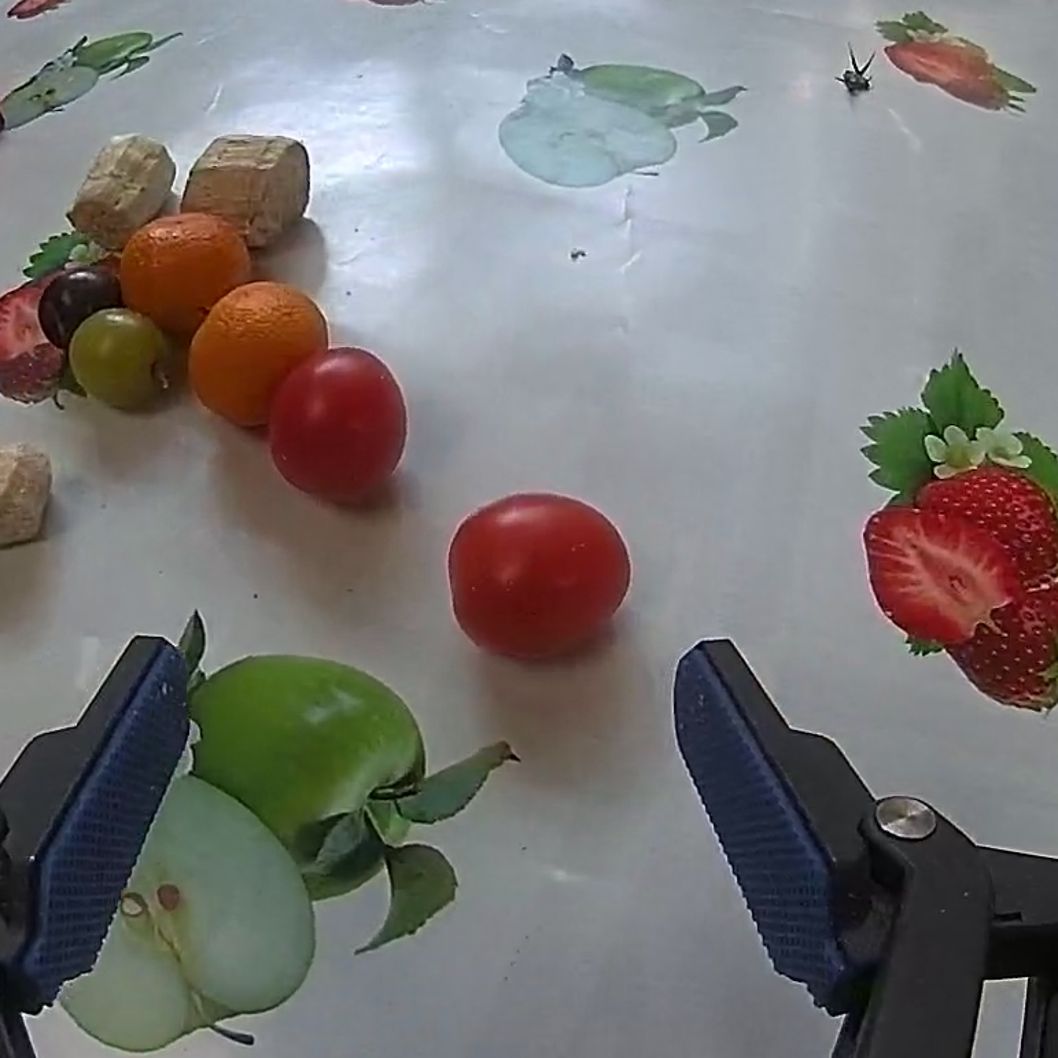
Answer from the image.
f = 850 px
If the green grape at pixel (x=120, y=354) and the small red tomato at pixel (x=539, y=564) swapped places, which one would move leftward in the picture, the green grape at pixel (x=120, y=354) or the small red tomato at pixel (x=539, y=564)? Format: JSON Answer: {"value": "the small red tomato"}
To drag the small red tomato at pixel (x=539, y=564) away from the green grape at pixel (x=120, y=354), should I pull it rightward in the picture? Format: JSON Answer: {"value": "yes"}
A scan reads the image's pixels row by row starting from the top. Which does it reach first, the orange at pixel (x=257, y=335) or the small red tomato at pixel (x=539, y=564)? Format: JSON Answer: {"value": "the orange"}
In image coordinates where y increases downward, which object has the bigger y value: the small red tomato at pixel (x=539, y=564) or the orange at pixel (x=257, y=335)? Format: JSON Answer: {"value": "the small red tomato"}
